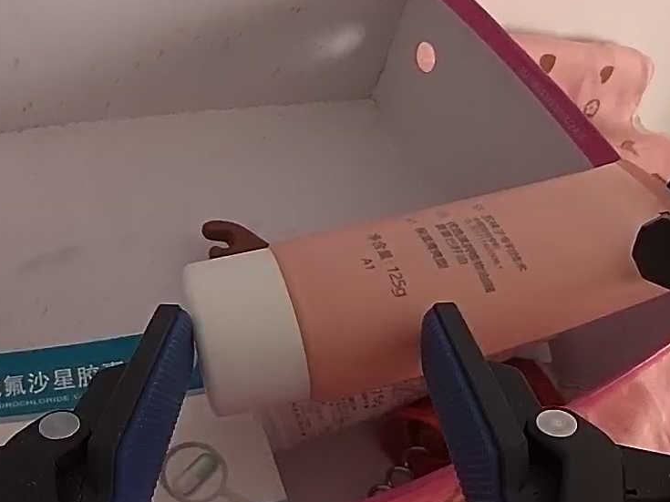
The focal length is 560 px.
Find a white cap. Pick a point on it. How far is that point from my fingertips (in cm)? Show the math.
Where the fingertips would meet: at (308, 319), depth ≈ 13.1 cm
White cap: at (249, 339), depth ≈ 11.6 cm
Ahead = object depth - fingertip depth = 11.6 - 13.1 = -1.5 cm
Right of the fingertips ≈ -1.3 cm
Down from the fingertips ≈ 0.1 cm
Distance = √(ahead² + right² + down²) = √((-1.5)² + (-1.3)² + 0.1²) = 2.0 cm
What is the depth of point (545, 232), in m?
0.145
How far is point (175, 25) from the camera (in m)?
0.275
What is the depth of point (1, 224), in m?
0.236
